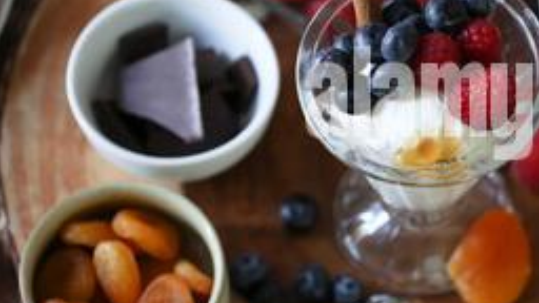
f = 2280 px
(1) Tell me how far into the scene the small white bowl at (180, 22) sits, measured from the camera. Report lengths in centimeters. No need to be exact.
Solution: 93 cm.
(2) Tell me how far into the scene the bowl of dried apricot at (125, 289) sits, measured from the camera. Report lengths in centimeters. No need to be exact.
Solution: 87 cm.
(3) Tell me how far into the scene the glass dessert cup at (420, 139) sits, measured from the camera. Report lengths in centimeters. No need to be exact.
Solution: 82 cm.
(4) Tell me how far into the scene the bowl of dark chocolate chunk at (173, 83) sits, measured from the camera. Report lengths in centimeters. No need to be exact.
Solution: 91 cm.
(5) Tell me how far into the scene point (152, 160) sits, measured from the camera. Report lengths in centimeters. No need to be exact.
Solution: 88 cm.
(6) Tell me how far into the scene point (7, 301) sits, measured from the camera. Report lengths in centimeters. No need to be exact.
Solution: 90 cm.
